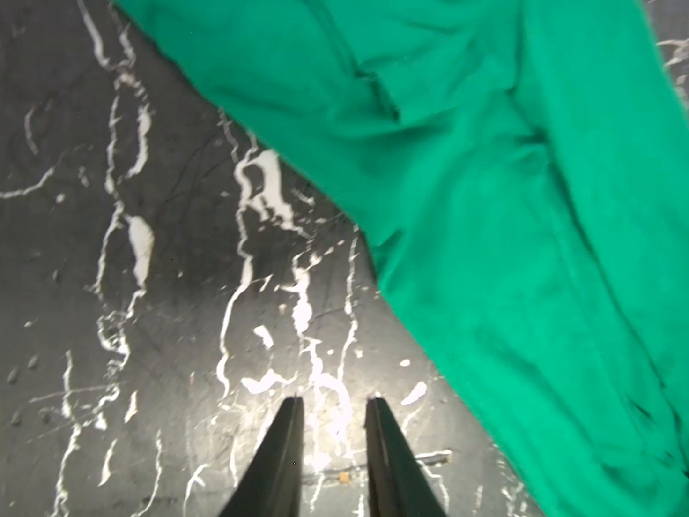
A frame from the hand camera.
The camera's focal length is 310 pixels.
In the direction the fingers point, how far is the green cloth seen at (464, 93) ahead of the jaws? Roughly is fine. In the pointing direction, the distance still to close between the jaws and the green cloth seen at (464, 93) is 11 cm.
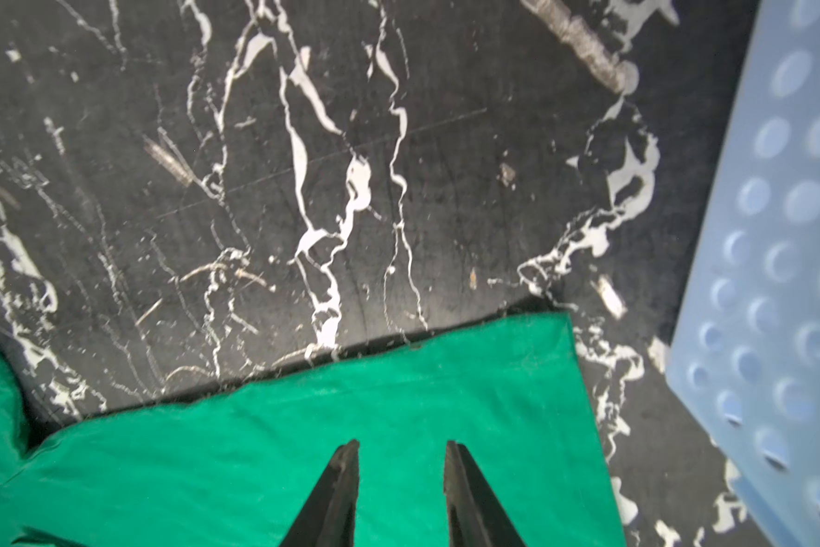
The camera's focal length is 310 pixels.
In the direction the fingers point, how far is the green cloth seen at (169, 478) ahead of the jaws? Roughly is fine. In the pointing direction, the distance still to close between the jaws and the green cloth seen at (169, 478) is 8 cm.
